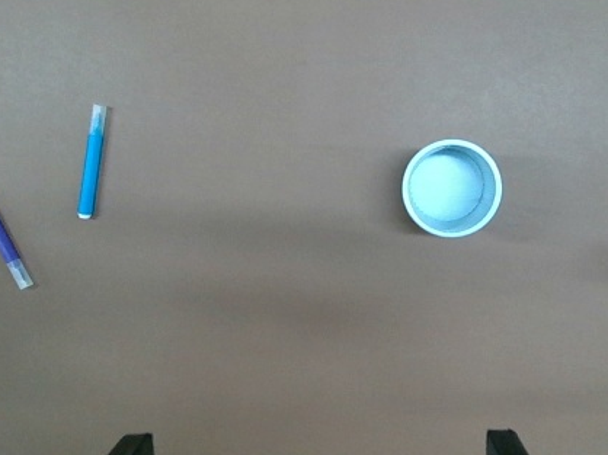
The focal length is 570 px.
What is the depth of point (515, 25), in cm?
57.5
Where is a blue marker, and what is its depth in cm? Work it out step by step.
Pixel: (98, 124)
Endpoints: (85, 219), (100, 105)
Size in the image = √((100 − 85)² + (219 − 105)²) = 115 px
Actual size ≈ 13.2 cm
Distance = focal length × actual size / size in the image = 570 × 13.2 / 115 = 65.4 cm
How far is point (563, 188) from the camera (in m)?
0.593
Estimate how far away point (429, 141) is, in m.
0.602
